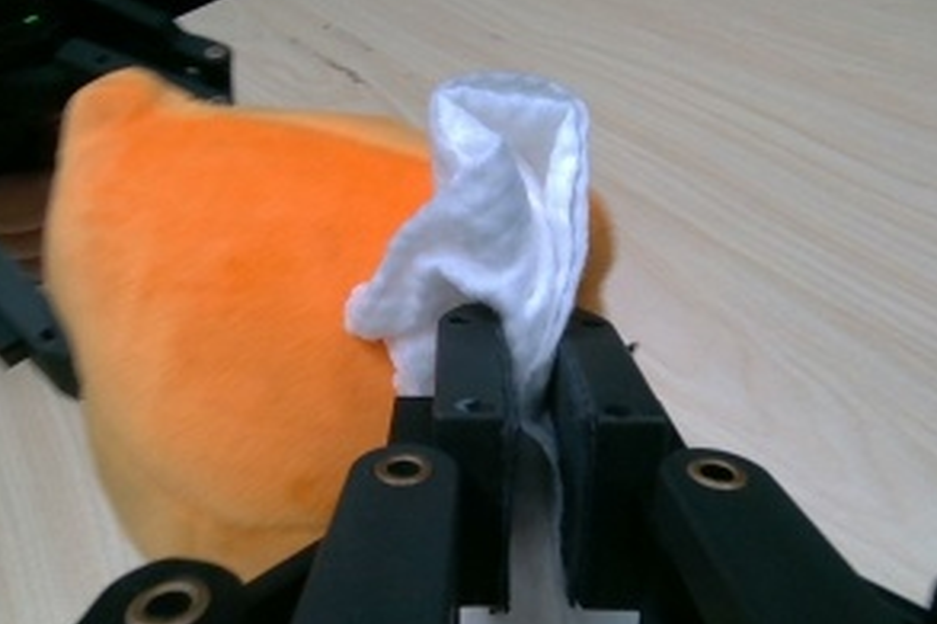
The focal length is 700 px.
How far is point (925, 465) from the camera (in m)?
0.195
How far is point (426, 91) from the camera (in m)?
0.379
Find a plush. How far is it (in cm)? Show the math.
Pixel: (228, 216)
Endpoints: (53, 298), (390, 361)
Size in the image = √((390 − 53)² + (361 − 298)²) = 343 px
Real size ≈ 6.3 cm
Distance = focal length × real size ÷ size in the image = 700 × 6.3 ÷ 343 = 12.9 cm
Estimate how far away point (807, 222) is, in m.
0.266
